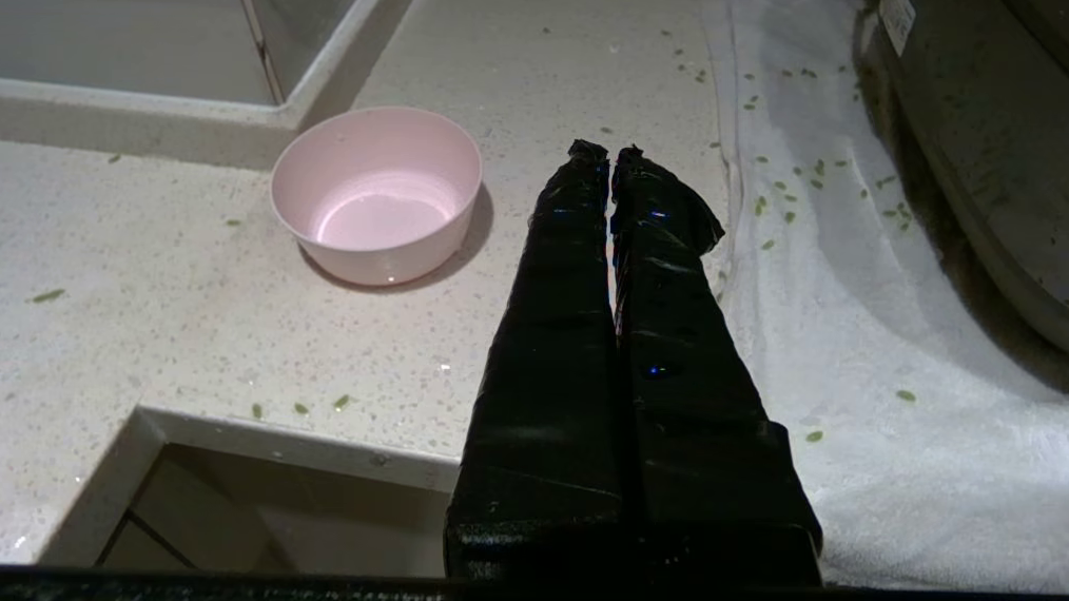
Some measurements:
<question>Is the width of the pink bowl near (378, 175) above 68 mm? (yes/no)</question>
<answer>Yes</answer>
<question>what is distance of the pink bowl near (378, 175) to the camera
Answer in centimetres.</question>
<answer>Estimated at 44.1 cm.</answer>
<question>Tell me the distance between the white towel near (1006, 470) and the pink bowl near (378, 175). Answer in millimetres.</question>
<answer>About 370 mm.</answer>
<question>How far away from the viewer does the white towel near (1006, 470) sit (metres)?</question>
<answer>About 0.317 m.</answer>
